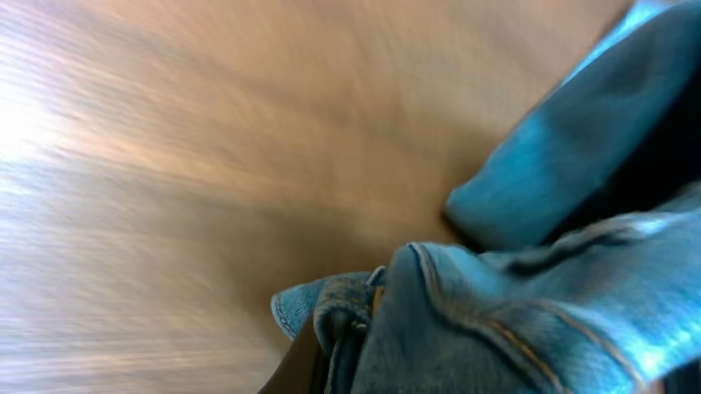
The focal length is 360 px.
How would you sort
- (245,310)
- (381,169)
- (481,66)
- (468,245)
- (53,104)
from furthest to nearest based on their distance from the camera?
(481,66)
(468,245)
(381,169)
(245,310)
(53,104)

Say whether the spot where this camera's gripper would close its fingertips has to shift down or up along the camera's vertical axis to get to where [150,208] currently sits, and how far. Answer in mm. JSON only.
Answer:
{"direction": "up", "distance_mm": 30}

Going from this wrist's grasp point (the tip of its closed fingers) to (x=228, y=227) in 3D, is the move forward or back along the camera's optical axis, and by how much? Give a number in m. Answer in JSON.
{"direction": "forward", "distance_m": 0.059}

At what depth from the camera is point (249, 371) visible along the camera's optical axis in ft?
0.511

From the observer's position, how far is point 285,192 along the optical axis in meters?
0.169

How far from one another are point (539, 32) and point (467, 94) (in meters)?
0.117

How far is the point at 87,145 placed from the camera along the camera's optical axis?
0.129m

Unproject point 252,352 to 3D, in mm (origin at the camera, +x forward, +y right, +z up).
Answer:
(157, -44, -69)

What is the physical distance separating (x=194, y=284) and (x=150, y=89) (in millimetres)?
81

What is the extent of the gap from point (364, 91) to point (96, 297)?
154 mm

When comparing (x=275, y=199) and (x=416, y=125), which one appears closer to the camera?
(x=275, y=199)

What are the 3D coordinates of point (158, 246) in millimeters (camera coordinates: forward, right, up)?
(139, -76, -19)

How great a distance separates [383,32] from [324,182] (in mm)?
98

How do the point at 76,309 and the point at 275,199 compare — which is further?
the point at 275,199

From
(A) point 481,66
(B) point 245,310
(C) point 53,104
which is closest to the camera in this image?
(C) point 53,104

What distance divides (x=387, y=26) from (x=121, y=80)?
0.468 ft

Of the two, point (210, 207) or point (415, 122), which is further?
point (415, 122)

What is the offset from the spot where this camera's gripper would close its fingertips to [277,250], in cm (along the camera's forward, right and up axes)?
(7.0, -3.3, 1.0)

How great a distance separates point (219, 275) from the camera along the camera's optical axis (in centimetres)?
15.1

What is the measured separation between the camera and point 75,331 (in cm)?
12.4

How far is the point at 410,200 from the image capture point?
0.211 m

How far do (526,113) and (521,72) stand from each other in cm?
3.2

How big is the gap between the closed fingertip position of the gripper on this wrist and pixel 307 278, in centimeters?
8.1

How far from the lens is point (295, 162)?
0.173 metres

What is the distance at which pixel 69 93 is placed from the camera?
5.00 inches

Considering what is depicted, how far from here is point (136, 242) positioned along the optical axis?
136 millimetres

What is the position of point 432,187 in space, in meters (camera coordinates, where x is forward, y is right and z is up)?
(0.221, 0.050, 0.006)
